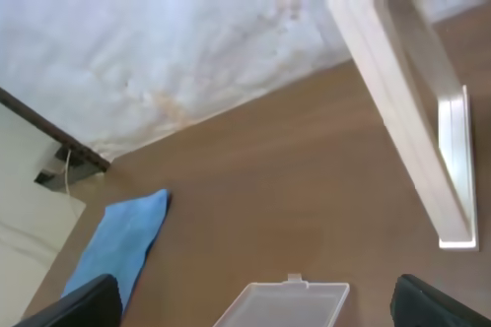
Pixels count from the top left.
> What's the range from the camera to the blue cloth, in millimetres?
661 mm.
